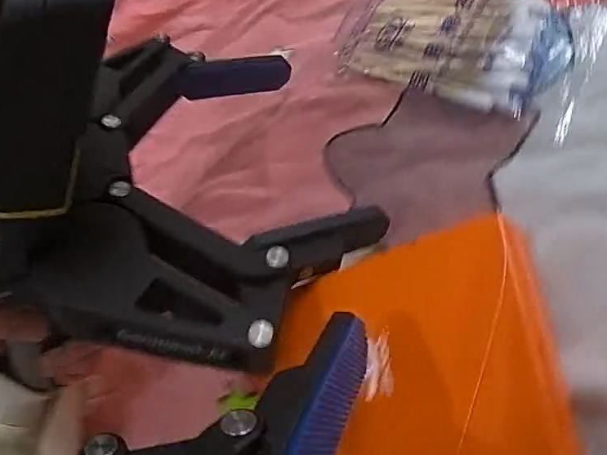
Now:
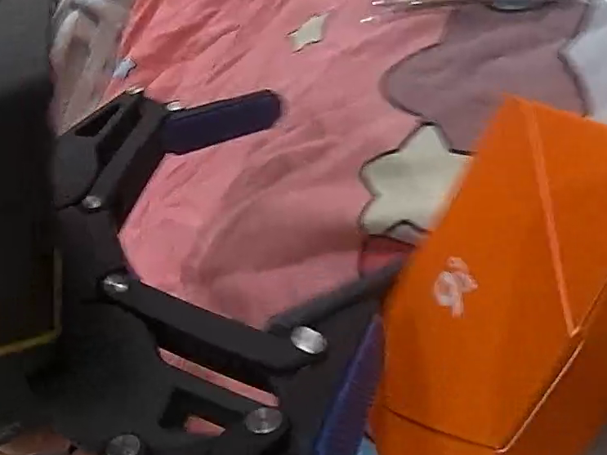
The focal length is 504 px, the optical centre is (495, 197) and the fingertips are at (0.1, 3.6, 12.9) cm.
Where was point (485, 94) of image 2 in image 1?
[413, 196]
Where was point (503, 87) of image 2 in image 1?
[430, 195]
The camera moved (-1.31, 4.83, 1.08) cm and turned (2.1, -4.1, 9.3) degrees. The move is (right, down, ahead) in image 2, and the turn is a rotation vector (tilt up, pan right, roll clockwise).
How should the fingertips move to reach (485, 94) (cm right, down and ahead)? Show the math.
Same point in image 1: (413, 196)
Lens distortion: small
Corrected for the turn = (413, 196) rotated by (-2.1, 4.1, -9.3) degrees = (452, 225)
Parallax in y = 225 - 94 = 131 px
Pixels from centre = 225 - 197 = 28 px
Depth = (focal length × move down - pixels from centre × move ahead) / parallax = (504 × 4.83 - 28 × 1.08) / 131 = (2434.32 - 30.24) / 131 = 2404.08 / 131 = 18.4 cm
Right of the camera = (x - centre x) × depth / focal length = (485 - 495) × 18.4 / 504 = -0.4 cm
Down from the camera = (y - centre y) × depth / focal length = (94 - 197) × 18.4 / 504 = -3.8 cm
Offset = (right, down, depth) - fingertips = (-0.4, -3.8, 18.4) - (0.1, 3.6, 12.9) = (-0.5, -7.4, 5.5) cm
Between the fingers? no
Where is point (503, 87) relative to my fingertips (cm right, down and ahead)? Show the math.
Same point in image 1: (430, 195)
Lens distortion: small
Corrected for the turn = (430, 195) rotated by (-2.1, 4.1, -9.3) degrees = (468, 221)
Parallax in y = 221 - 87 = 134 px
Pixels from centre = 221 - 197 = 24 px
Depth = (focal length × move down - pixels from centre × move ahead) / parallax = (504 × 4.83 - 24 × 1.08) / 134 = (2434.32 - 25.92) / 134 = 2408.4 / 134 = 18.0 cm
Right of the camera = (x - centre x) × depth / focal length = (503 - 495) × 18.0 / 504 = 0.3 cm
Down from the camera = (y - centre y) × depth / focal length = (87 - 197) × 18.0 / 504 = -3.9 cm
Offset = (right, down, depth) - fingertips = (0.3, -3.9, 18.0) - (0.1, 3.6, 12.9) = (0.2, -7.5, 5.1) cm
Between the fingers? no
